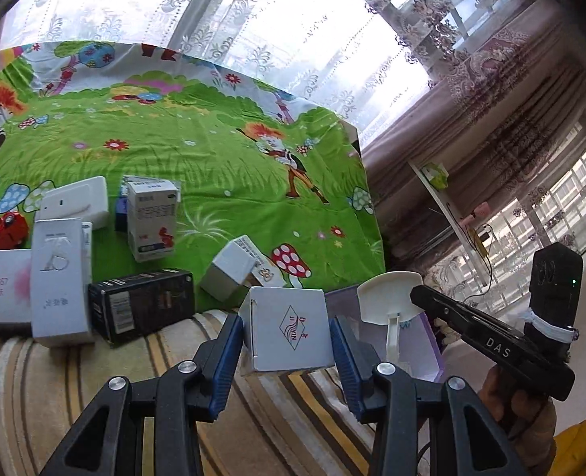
deeper of pixel 276,55 and pixel 492,258 ... Pixel 492,258.
pixel 305,271 depth (from camera) ... 34.5 cm.
distance camera to pixel 398,398 ... 6.0 cm.
which farther pixel 446,175 vs pixel 287,84 ... Pixel 446,175.
pixel 413,159 depth (from camera) ... 104.5 cm.
est. distance pixel 413,159 to pixel 276,55 ... 78.0 cm.
